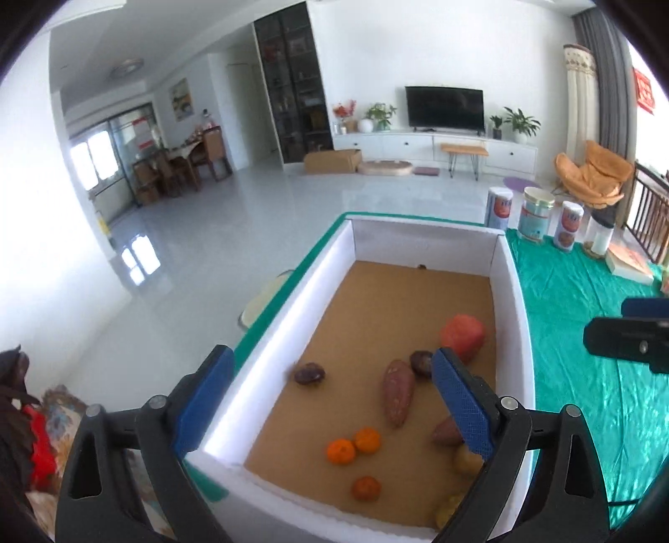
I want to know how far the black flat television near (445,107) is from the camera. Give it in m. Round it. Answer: Approx. 2.1 meters.
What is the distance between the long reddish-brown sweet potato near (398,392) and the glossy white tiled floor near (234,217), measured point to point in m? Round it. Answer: Approx. 2.3 meters.
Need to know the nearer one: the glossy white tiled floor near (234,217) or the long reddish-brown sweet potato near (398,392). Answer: The long reddish-brown sweet potato.
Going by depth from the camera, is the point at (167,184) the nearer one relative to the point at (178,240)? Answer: No.
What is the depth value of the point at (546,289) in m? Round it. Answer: Approx. 0.4 meters.
